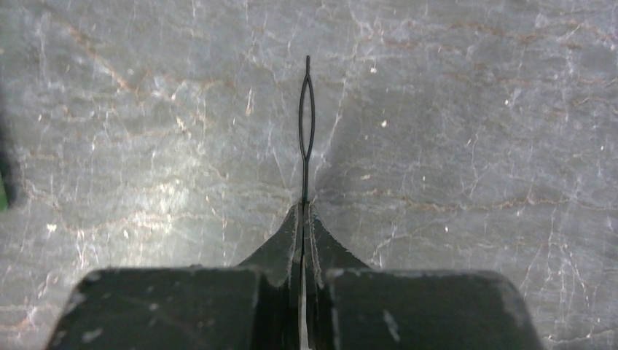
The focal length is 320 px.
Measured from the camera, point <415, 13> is 15 centimeters away.
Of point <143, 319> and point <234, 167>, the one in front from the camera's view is point <143, 319>.
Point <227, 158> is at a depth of 15 centimeters.
